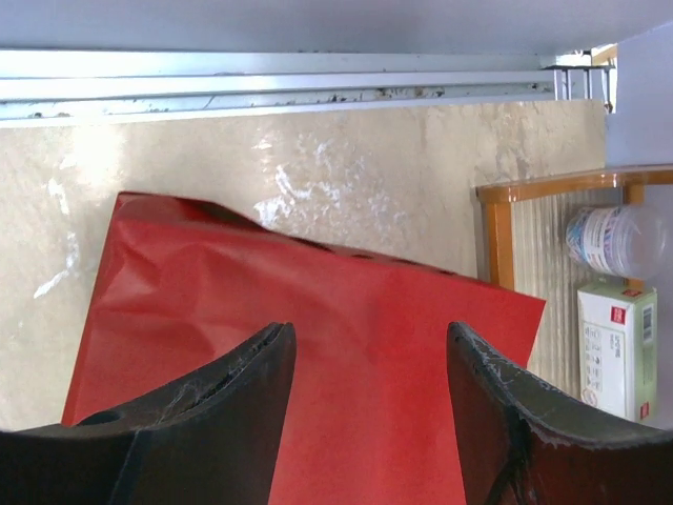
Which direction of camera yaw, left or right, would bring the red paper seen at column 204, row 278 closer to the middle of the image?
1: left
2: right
1: left
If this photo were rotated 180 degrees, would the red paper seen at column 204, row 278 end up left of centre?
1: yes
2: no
2: no
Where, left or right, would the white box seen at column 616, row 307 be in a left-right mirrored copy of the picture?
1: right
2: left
2: left
